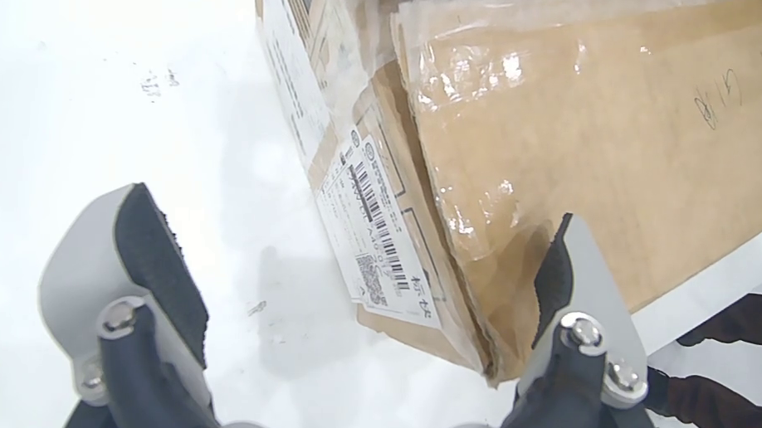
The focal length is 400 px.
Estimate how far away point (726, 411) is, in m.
0.83
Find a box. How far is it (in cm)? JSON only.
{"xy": [527, 3], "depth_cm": 13.6}
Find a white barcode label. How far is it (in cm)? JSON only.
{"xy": [372, 244], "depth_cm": 18.6}
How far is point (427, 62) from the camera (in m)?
0.12
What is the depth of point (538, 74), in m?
0.14
